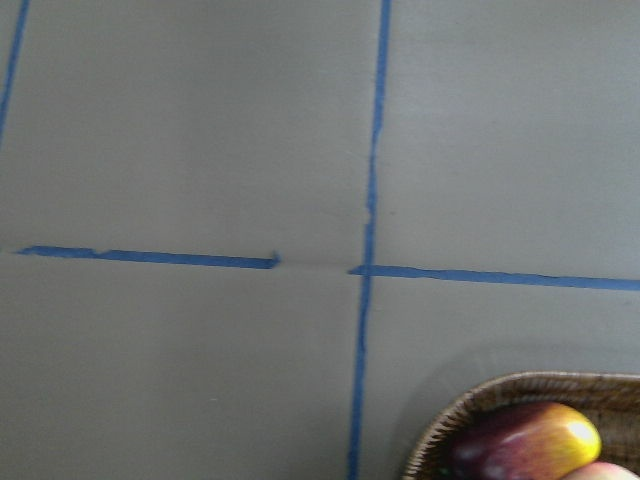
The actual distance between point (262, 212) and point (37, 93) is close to 279 millimeters.
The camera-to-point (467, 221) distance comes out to 449 millimeters.
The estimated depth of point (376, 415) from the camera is 422 millimeters.
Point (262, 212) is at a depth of 460 millimeters.
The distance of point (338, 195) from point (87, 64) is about 307 millimeters.
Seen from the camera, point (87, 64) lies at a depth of 496 millimeters.
